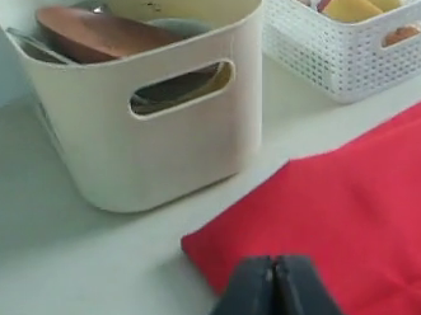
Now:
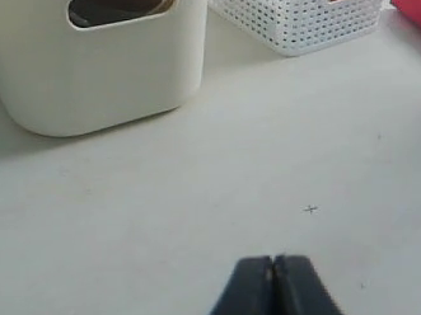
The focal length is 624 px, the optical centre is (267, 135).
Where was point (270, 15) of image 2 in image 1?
[324, 65]
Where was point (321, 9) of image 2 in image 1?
[375, 56]
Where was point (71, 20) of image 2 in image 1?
[134, 111]
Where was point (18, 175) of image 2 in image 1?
[94, 260]
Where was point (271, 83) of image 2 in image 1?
[330, 136]
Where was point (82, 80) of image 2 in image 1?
[147, 163]
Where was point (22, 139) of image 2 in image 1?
[95, 219]
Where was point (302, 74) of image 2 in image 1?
[361, 124]
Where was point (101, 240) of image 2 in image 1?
out of view
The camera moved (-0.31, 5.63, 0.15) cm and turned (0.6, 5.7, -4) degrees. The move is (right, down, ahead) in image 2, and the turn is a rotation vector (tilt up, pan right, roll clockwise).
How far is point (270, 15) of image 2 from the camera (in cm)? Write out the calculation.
Match in image 1: (324, 65)
Lens distortion: small
Corrected for the turn = (324, 65) rotated by (-0.6, -5.7, 4) degrees = (266, 74)
Shift in y = 74 − 15 = 59 px
Pixels from centre = 74 − 135 = -61 px
Depth = (focal length × move down − pixels from centre × move ahead) ÷ shift = (624 × 5.63 − (-61) × 0.15) ÷ 59 = (3513.12 − (-9.15)) ÷ 59 = 3522.27 ÷ 59 = 59.7 cm
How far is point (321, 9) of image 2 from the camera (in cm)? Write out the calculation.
Match in image 1: (375, 56)
Lens distortion: small
Corrected for the turn = (375, 56) rotated by (-0.6, -5.7, 4) degrees = (317, 69)
Shift in y = 69 − 9 = 60 px
Pixels from centre = 69 − 135 = -66 px
Depth = (focal length × move down − pixels from centre × move ahead) ÷ shift = (624 × 5.63 − (-66) × 0.15) ÷ 60 = (3513.12 − (-9.9)) ÷ 60 = 3523.02 ÷ 60 = 58.7 cm
